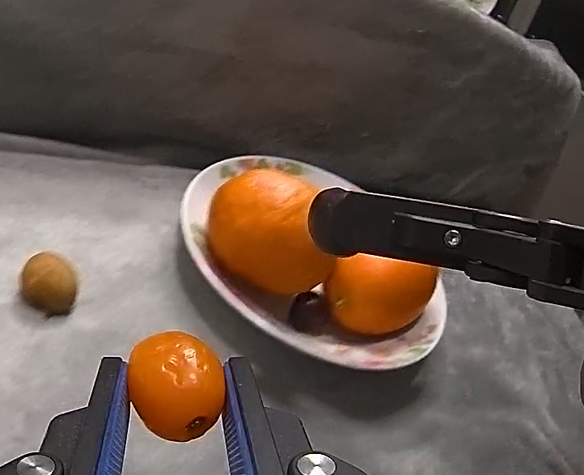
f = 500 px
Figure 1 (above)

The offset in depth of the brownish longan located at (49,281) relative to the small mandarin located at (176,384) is 10.4 cm.
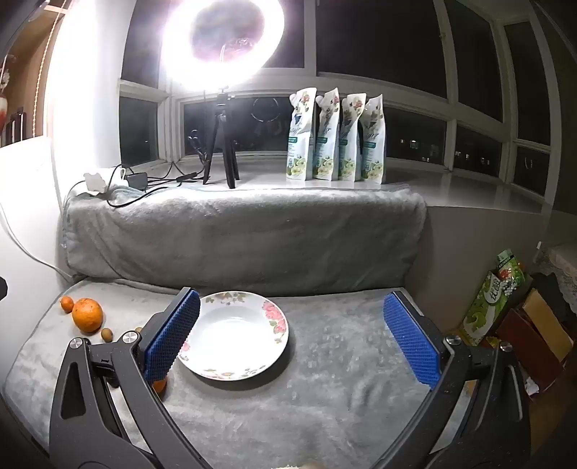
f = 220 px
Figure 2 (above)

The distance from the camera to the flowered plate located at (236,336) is 31.6 cm.
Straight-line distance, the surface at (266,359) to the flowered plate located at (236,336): 7.6 cm.
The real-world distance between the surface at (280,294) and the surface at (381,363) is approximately 23.1 cm.
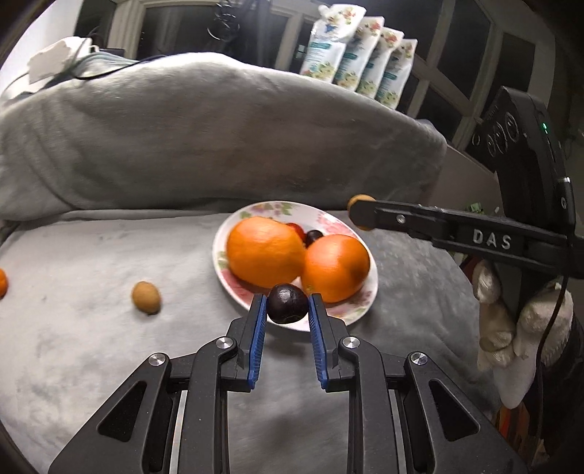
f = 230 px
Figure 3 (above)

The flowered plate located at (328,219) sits 29.4 cm from the camera.
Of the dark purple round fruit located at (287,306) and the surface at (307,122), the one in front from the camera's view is the dark purple round fruit located at (287,306).
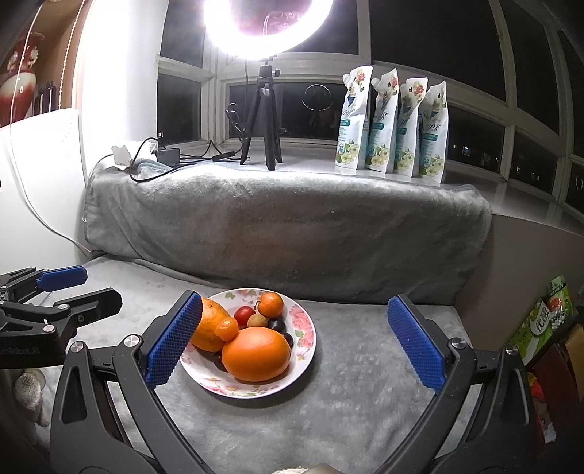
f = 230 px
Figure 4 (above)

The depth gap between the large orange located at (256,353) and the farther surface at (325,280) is 14.5 cm.
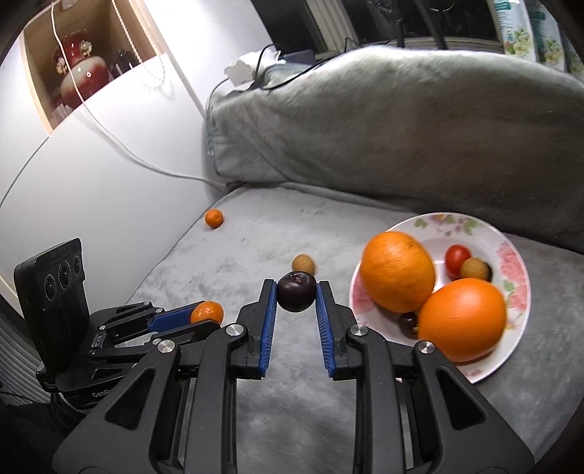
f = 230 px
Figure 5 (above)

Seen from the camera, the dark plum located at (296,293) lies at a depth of 11.6 cm.
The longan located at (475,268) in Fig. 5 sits 14.1 cm from the camera.
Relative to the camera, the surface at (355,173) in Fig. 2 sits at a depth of 51.1 cm.
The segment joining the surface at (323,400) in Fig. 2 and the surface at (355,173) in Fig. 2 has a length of 47.3 cm.
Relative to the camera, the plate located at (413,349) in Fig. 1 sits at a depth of 27.1 cm.
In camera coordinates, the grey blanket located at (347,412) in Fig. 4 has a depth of 18.2 cm.
